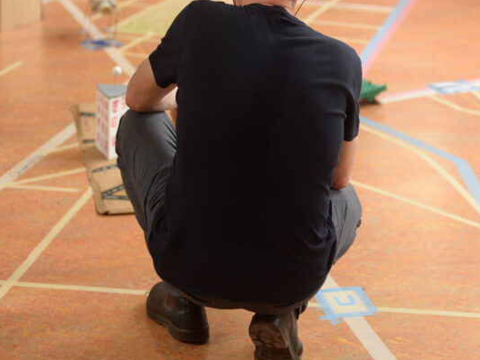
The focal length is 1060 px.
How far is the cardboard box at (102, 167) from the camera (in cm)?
315.6
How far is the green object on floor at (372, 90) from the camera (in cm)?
395.3
